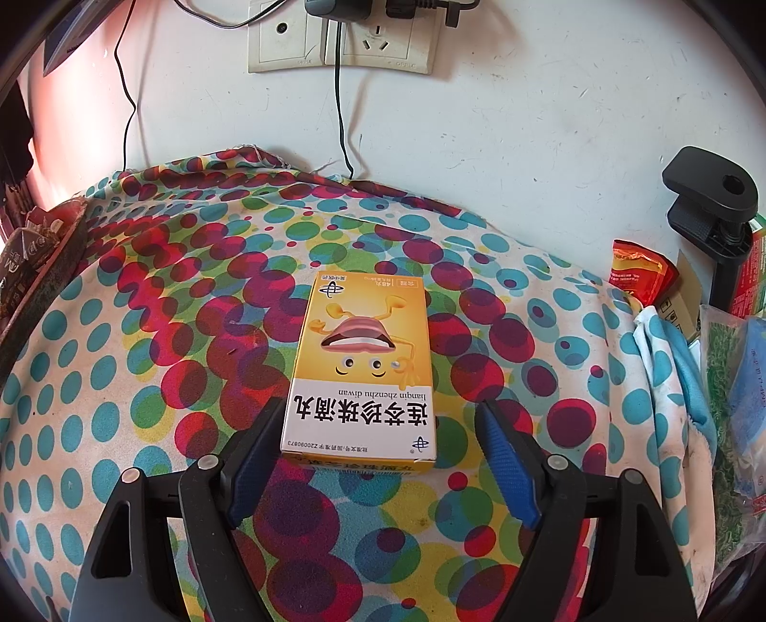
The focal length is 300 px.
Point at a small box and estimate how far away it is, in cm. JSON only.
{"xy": [360, 402], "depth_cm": 9.6}
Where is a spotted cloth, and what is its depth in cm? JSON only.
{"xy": [161, 353], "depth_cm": 12.9}
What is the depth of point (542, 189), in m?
0.189
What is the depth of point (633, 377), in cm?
14.0
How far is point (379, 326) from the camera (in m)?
0.117
